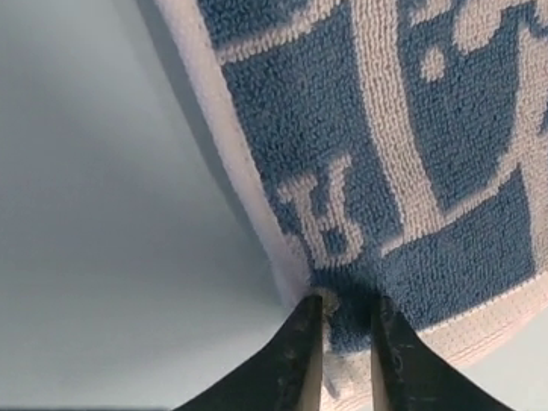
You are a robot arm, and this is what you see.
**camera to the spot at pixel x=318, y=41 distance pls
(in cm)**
11.3 centimetres

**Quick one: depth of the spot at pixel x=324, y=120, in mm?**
122 millimetres

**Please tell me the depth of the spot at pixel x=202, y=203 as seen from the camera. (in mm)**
127 millimetres

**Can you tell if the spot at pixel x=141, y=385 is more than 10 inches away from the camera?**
no

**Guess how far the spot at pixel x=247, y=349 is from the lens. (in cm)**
14.9 centimetres

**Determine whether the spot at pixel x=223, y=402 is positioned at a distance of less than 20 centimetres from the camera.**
yes

